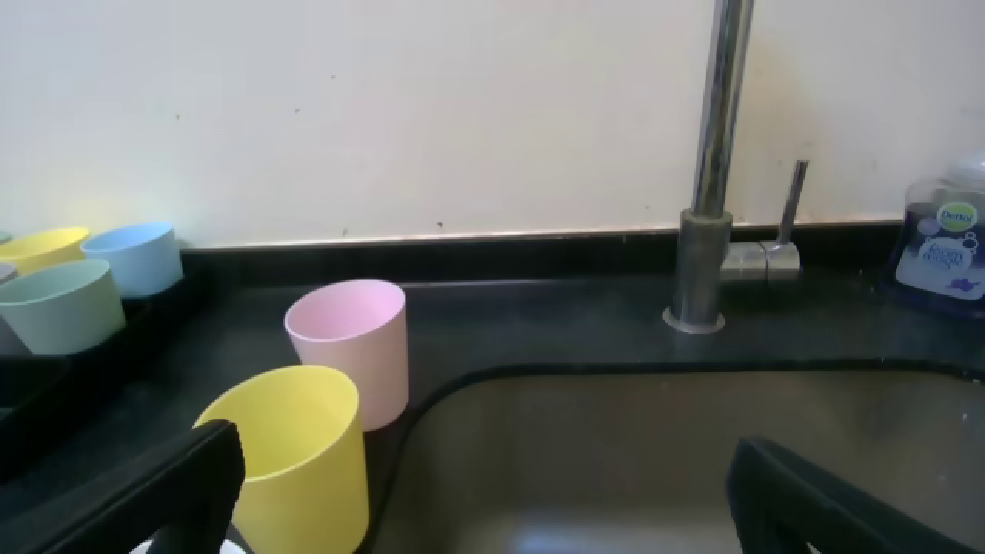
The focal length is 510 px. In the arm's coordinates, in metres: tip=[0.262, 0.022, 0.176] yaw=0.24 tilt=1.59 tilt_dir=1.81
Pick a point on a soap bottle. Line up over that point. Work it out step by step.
Soap bottle: at (941, 231)
Going straight down, the gripper lands: below the image
Error right in the image ~ 0.329 m
Error up in the image ~ 0.287 m
Image right, in the arm's axes = (cos(yaw), sin(yaw)) = (cos(0.24), sin(0.24)) = (0.971, 0.238)
Image up, in the arm's axes = (-sin(yaw), cos(yaw)) = (-0.238, 0.971)
Move = error right * image right + error up * image up = 0.329 * (0.971, 0.238) + 0.287 * (-0.238, 0.971) = (0.251, 0.357) m
Goal = tip + move = (0.262, 0.022) + (0.251, 0.357) = (0.513, 0.379) m
Length of the move = sqrt(0.251**2 + 0.357**2) = 0.436 m
Lined up to begin with (within 0.02 m)? 0.436 >= 0.02, so no
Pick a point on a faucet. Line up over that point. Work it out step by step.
Faucet: at (716, 154)
Going straight down, the gripper lands: below the image
Error right in the image ~ 0.147 m
Error up in the image ~ 0.272 m
Image right, in the arm's axes = (cos(yaw), sin(yaw)) = (cos(0.24), sin(0.24)) = (0.971, 0.238)
Image up, in the arm's axes = (-sin(yaw), cos(yaw)) = (-0.238, 0.971)
Move = error right * image right + error up * image up = 0.147 * (0.971, 0.238) + 0.272 * (-0.238, 0.971) = (0.078, 0.299) m
Goal = tip + move = (0.262, 0.022) + (0.078, 0.299) = (0.340, 0.321) m
Length of the move = sqrt(0.078**2 + 0.299**2) = 0.309 m
Lined up to begin with (within 0.02 m)? 0.309 >= 0.02, so no
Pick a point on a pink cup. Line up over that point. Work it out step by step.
Pink cup: at (350, 347)
Going straight down, the gripper lands: below the image
Error right in the image ~ -0.091 m
Error up in the image ~ 0.158 m
Image right, in the arm's axes = (cos(yaw), sin(yaw)) = (cos(0.24), sin(0.24)) = (0.971, 0.238)
Image up, in the arm's axes = (-sin(yaw), cos(yaw)) = (-0.238, 0.971)
Move = error right * image right + error up * image up = -0.091 * (0.971, 0.238) + 0.158 * (-0.238, 0.971) = (-0.126, 0.132) m
Goal = tip + move = (0.262, 0.022) + (-0.126, 0.132) = (0.136, 0.154) m
Length of the move = sqrt((-0.126)**2 + 0.132**2) = 0.182 m
Lined up to begin with (within 0.02 m)? 0.182 >= 0.02, so no
